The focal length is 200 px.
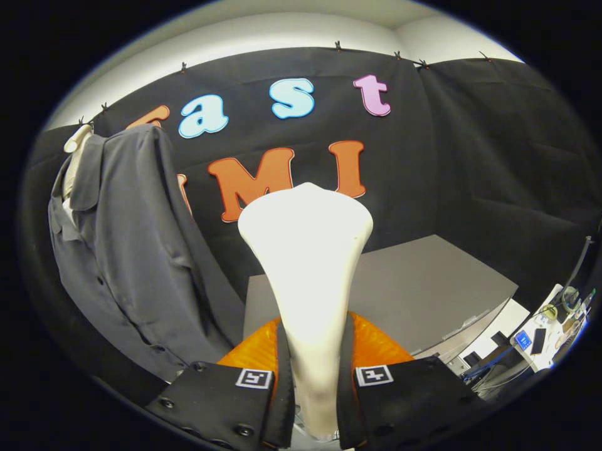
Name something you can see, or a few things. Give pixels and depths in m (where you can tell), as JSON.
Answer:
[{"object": "white garment steamer", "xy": [307, 263]}, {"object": "pale hanger", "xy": [78, 141]}, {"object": "dark grey shirt", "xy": [135, 250]}, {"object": "black booth wall", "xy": [473, 156], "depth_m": 0.719}]

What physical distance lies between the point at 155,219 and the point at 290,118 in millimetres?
816

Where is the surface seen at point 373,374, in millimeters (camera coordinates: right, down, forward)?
(30, 75, 59)

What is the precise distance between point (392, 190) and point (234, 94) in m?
1.011

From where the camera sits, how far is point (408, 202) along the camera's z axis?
3.517 ft

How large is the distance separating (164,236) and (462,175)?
1303mm

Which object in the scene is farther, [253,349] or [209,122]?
[209,122]

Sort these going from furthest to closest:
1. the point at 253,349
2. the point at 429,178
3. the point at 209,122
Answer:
1. the point at 429,178
2. the point at 209,122
3. the point at 253,349

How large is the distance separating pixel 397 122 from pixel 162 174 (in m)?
1.119

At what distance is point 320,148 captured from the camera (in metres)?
0.890

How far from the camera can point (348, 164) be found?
94.2 cm

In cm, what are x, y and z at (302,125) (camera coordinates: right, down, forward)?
(-0.1, -53.2, 82.9)

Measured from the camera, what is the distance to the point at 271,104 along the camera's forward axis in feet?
2.487

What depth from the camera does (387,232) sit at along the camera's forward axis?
1124 mm

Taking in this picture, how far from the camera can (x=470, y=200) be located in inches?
32.94

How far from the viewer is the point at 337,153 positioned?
0.912 metres

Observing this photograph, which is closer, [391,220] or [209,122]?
[209,122]

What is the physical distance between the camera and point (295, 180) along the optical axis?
3.037ft
